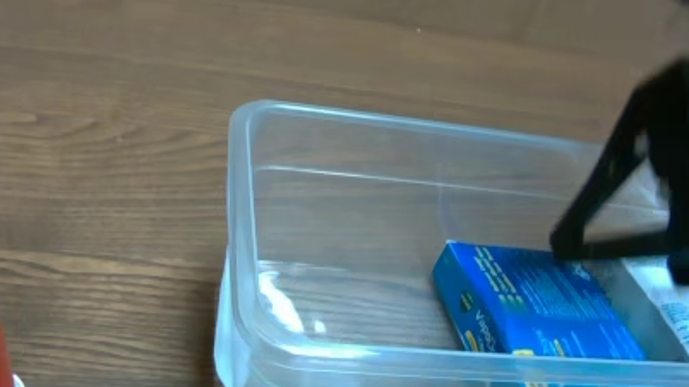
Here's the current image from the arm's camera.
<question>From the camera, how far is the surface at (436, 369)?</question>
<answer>Approximately 16.7 cm</answer>
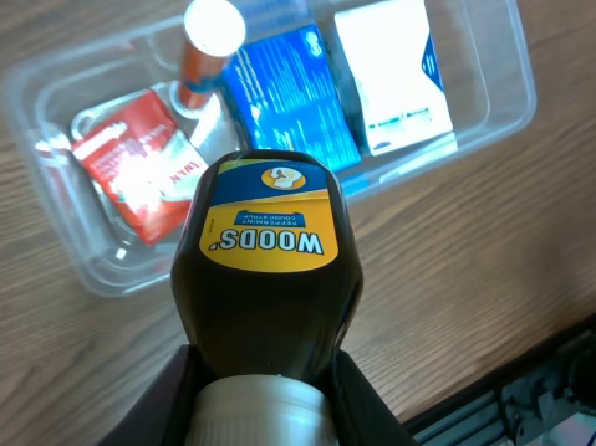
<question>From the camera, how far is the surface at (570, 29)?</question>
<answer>Approximately 43.0 cm</answer>
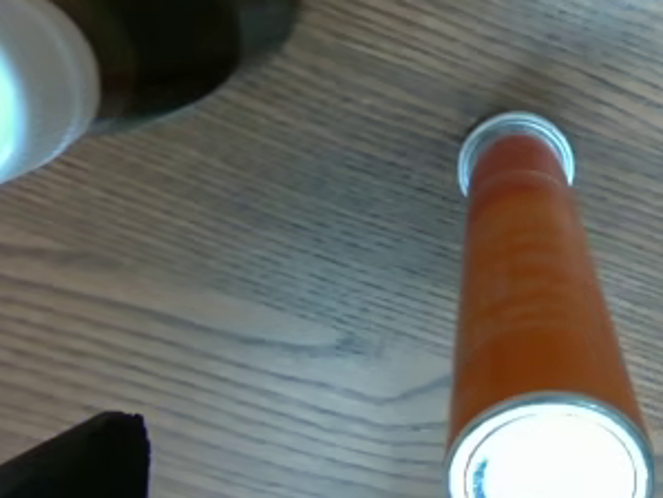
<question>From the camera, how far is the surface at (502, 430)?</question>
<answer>Approximately 8.7 cm</answer>
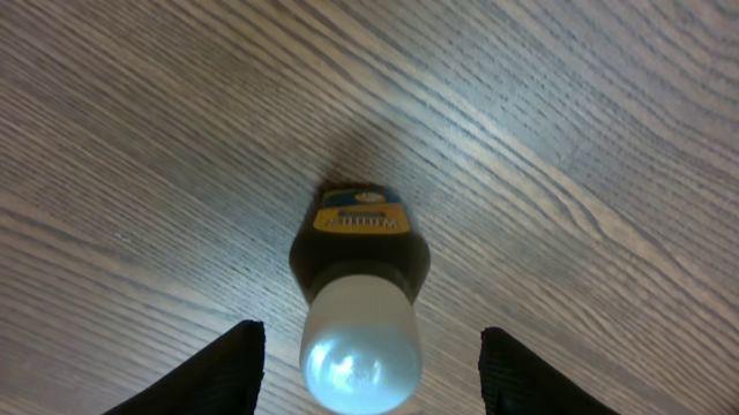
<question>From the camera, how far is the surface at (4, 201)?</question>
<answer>Approximately 18.5 cm</answer>
